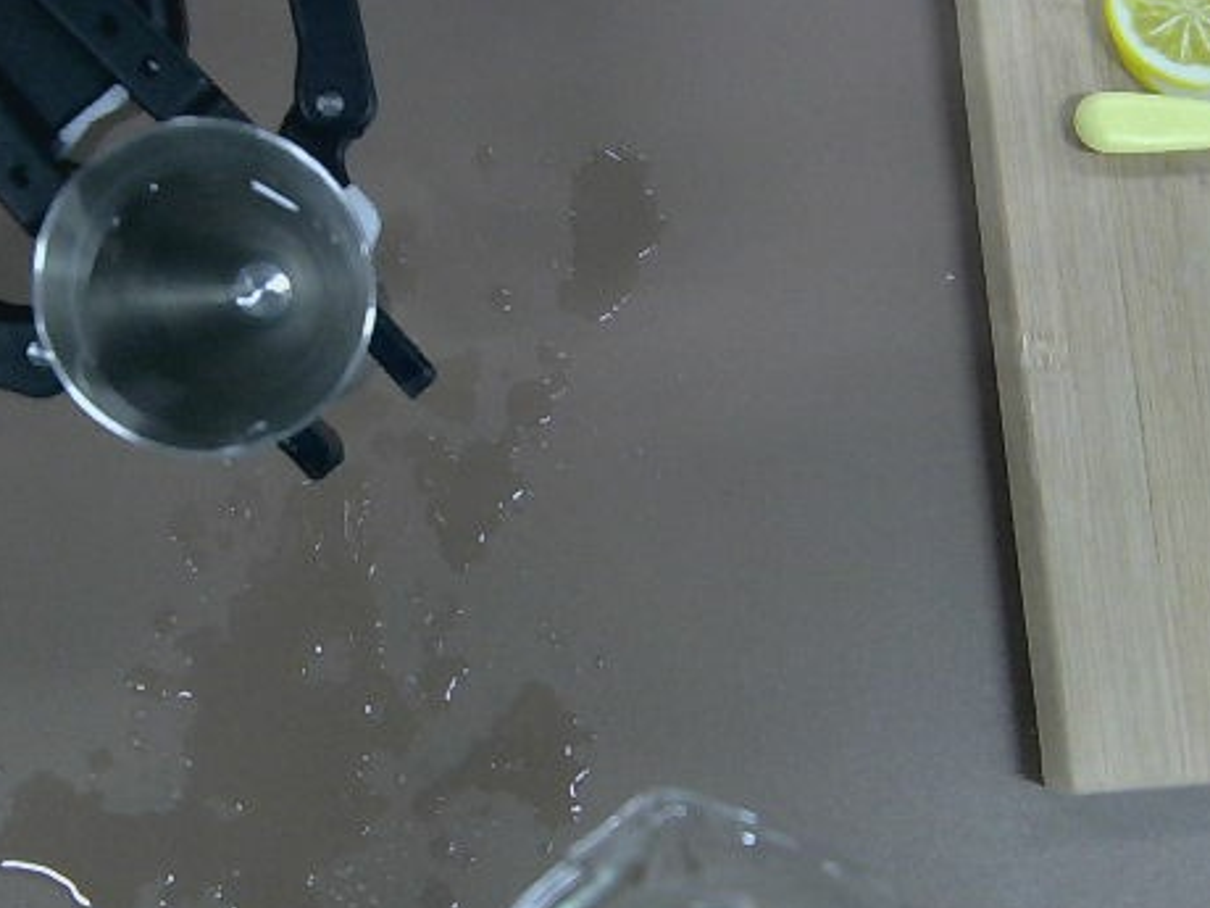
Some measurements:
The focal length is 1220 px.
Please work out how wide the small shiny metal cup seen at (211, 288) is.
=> Looks like 4.7 cm.
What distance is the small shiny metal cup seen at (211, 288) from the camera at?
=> The small shiny metal cup seen at (211, 288) sits about 18.2 cm away.
